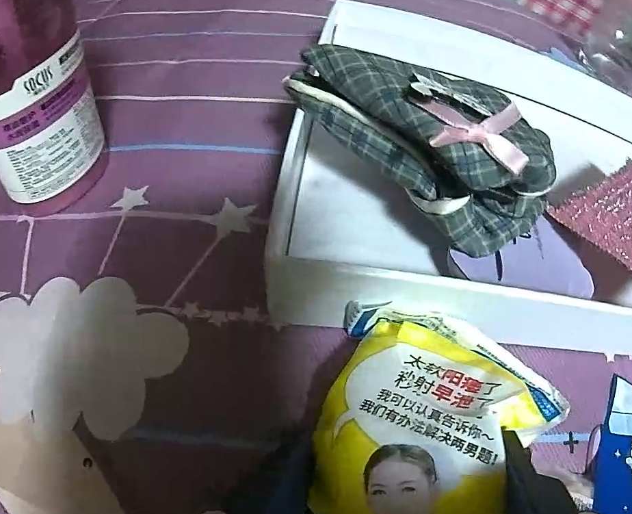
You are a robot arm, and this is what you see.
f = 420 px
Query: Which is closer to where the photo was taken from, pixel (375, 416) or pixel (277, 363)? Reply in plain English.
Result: Of pixel (375, 416) and pixel (277, 363), nearest the camera position is pixel (375, 416).
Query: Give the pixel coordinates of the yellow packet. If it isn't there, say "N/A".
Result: (418, 482)
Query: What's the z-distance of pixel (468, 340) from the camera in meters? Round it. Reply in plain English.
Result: The camera is separated from pixel (468, 340) by 0.12 metres.
